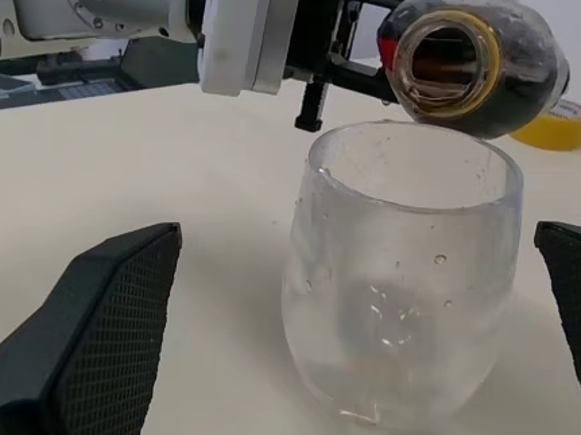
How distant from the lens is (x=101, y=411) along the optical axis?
6.9 centimetres

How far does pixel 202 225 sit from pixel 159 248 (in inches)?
12.52

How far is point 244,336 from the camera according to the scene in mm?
317

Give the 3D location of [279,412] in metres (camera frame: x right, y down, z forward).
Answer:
(-0.005, 0.099, 0.276)

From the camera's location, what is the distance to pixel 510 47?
0.564ft

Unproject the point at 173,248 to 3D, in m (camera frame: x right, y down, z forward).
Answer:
(-0.022, 0.006, 0.100)

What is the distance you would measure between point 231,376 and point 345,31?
0.187 meters

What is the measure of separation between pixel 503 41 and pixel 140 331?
150 millimetres

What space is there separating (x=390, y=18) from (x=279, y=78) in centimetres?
4.8

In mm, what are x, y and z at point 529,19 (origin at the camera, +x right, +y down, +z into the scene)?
(81, -67, 174)

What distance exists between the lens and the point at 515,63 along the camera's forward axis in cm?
17.2

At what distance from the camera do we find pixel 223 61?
0.653 feet

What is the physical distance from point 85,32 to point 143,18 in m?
0.040

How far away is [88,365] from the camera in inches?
2.57

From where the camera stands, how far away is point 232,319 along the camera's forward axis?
0.328m

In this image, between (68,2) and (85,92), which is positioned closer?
(68,2)

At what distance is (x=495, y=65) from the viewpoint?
17.2cm

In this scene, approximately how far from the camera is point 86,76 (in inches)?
36.76

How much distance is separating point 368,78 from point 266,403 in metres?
0.171
